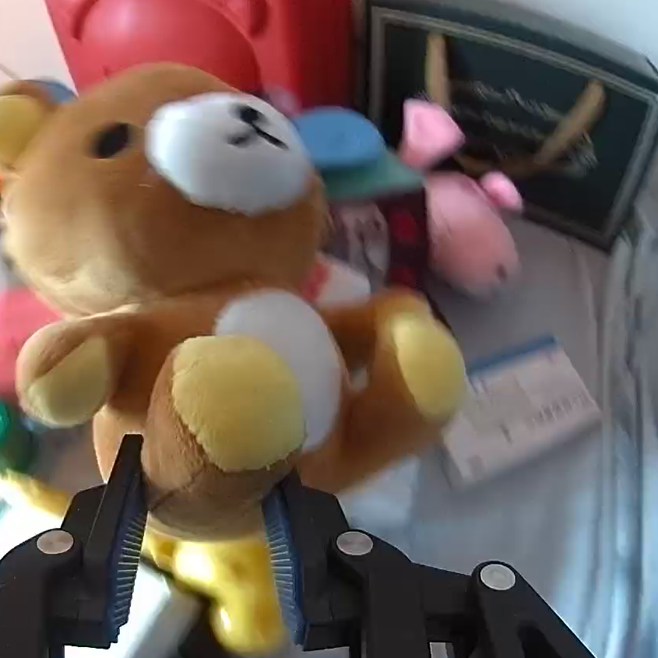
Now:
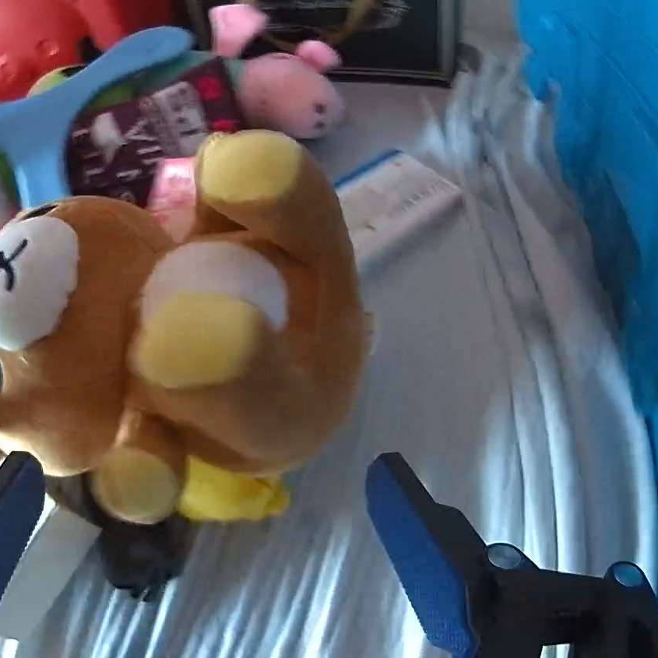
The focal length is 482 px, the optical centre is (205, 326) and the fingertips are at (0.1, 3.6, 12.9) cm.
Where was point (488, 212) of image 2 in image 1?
[620, 439]
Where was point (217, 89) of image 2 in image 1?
[413, 233]
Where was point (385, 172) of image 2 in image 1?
[536, 366]
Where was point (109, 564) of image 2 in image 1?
out of view
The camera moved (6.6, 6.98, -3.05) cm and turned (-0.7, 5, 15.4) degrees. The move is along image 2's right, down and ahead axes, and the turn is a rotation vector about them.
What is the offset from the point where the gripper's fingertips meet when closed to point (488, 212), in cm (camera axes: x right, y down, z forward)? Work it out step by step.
Match in image 1: (620, 439)
Lens distortion: too large to triangulate
Depth ≈ 25.5 cm
Right of the camera ≈ 17.6 cm
Down from the camera ≈ -7.1 cm
From the fingertips = (right, down, depth) − fingertips = (17.6, -7.1, 25.5) − (0.1, 3.6, 12.9) = (17.5, -10.7, 12.6) cm
Between the fingers? no
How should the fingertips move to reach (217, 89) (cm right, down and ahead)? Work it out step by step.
Match in image 1: (413, 233)
Lens distortion: too large to triangulate
Depth ≈ 29.7 cm
Right of the camera ≈ 0.8 cm
Down from the camera ≈ -16.0 cm
From the fingertips = (right, down, depth) − fingertips = (0.8, -16.0, 29.7) − (0.1, 3.6, 12.9) = (0.7, -19.6, 16.8) cm
Between the fingers? no
